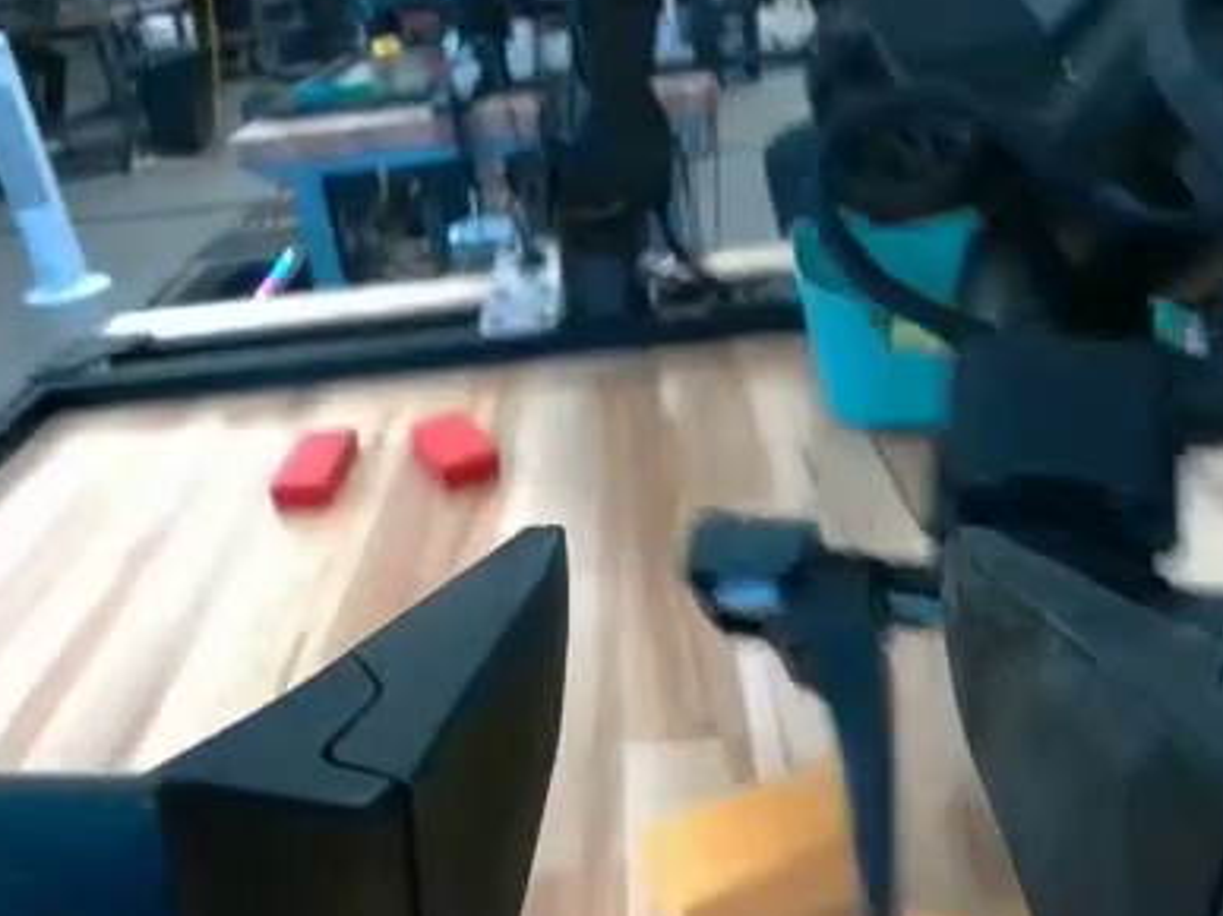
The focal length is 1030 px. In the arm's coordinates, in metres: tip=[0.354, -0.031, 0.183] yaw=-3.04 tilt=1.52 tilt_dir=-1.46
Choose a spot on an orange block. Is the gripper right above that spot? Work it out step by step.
Orange block: at (747, 867)
Where the gripper would land: below the image
Error right in the image: about -0.006 m
Error up in the image: about 0.105 m
Image right, in the arm's axes = (cos(yaw), sin(yaw)) = (cos(-3.04), sin(-3.04)) = (-0.995, -0.101)
Image up, in the arm's axes = (-sin(yaw), cos(yaw)) = (0.101, -0.995)
Move = error right * image right + error up * image up = -0.006 * (-0.995, -0.101) + 0.105 * (0.101, -0.995) = (0.017, -0.104) m
Goal = tip + move = (0.354, -0.031) + (0.017, -0.104) = (0.371, -0.135) m
Length of the move = sqrt(0.017^2 + (-0.104)^2) = 0.105 m
Lined up (within 0.02 m)? 0.105 >= 0.02, so no
